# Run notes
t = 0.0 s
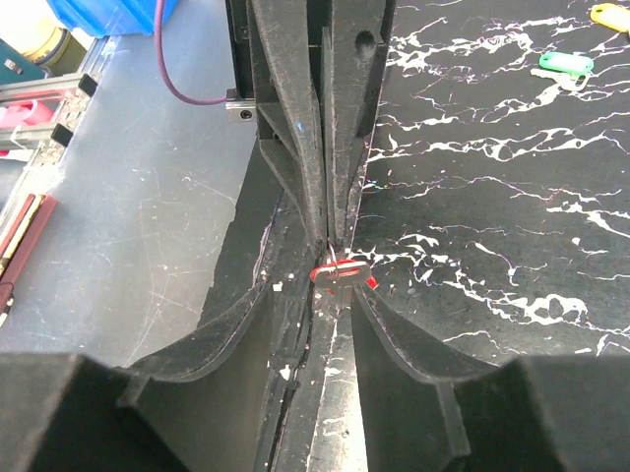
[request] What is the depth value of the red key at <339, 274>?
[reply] 15.8 centimeters
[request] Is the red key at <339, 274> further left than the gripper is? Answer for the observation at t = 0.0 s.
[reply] No
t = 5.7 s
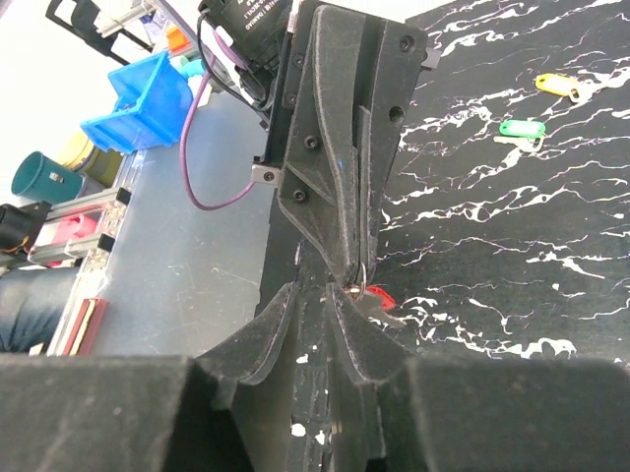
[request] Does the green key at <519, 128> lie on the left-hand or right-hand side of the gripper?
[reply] Right
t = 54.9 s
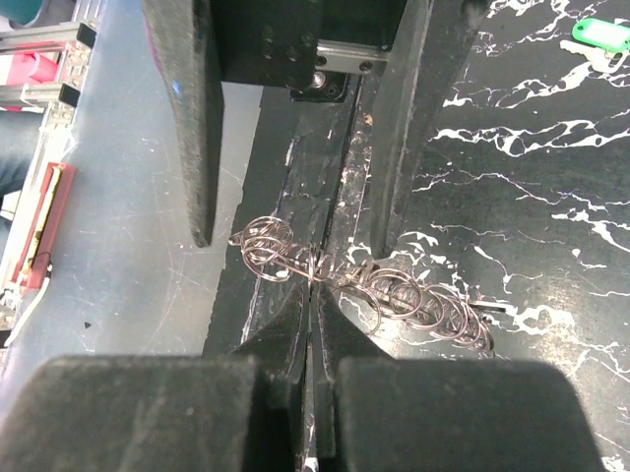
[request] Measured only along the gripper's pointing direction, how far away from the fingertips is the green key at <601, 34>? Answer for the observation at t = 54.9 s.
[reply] 27.3 centimeters
